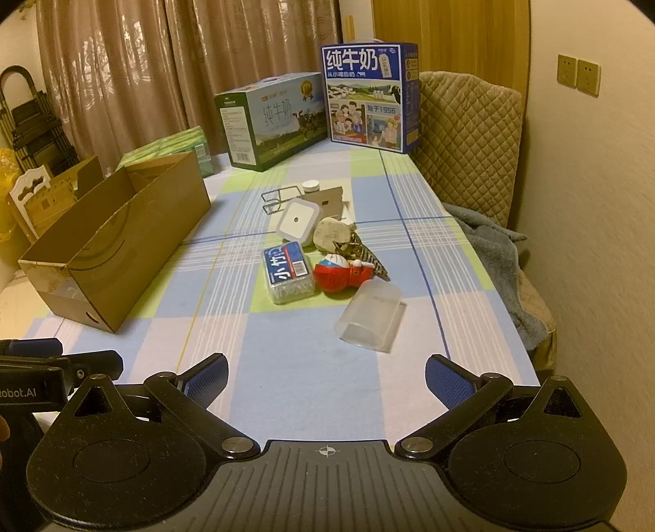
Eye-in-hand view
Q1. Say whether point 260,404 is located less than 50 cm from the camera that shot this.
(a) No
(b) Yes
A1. (b) Yes

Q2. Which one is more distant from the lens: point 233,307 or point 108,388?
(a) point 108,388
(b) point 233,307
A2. (b) point 233,307

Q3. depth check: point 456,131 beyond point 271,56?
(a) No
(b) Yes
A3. (a) No

